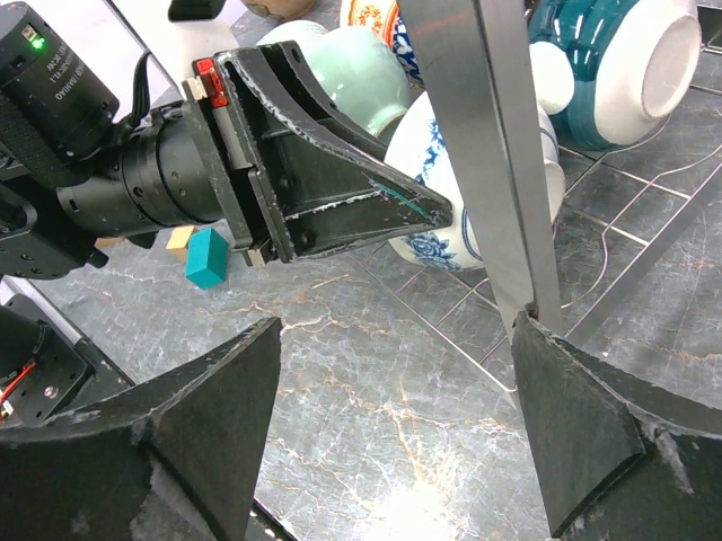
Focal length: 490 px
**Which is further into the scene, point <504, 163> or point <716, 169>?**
Point <716, 169> is further.

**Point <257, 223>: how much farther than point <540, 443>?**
The gap is 13 cm.

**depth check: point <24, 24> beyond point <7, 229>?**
No

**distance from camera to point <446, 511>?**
Roughly 28 cm.

